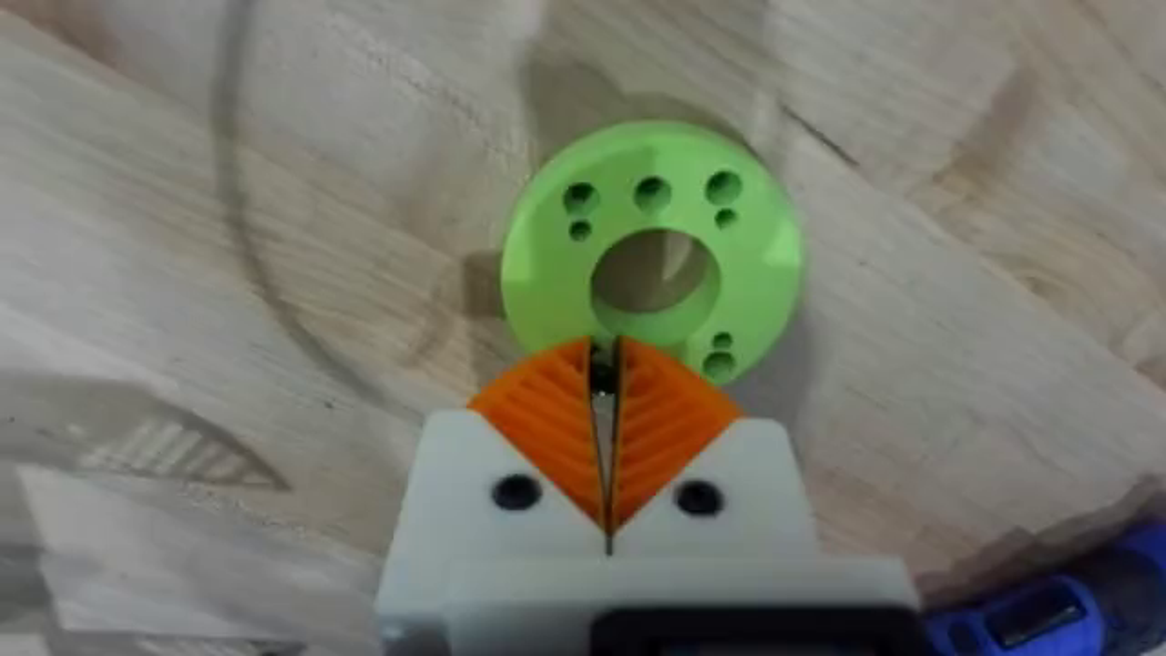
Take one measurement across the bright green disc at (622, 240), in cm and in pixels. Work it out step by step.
True span ≈ 8.2 cm
Opposite edges: (513, 221), (800, 271)
Span in pixels = √((800 − 513)² + (271 − 221)²) = 291 px
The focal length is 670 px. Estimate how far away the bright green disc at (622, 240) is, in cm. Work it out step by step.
Distance = focal length × true span ÷ span in pixels = 670 × 8.2 ÷ 291 = 18.9 cm
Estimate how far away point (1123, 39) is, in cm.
18.1
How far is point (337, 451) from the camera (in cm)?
24.3
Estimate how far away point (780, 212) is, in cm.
18.1
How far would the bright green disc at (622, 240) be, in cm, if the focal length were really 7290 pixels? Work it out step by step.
Distance = focal length × true span ÷ span in pixels = 7290 × 8.2 ÷ 291 = 205.4 cm
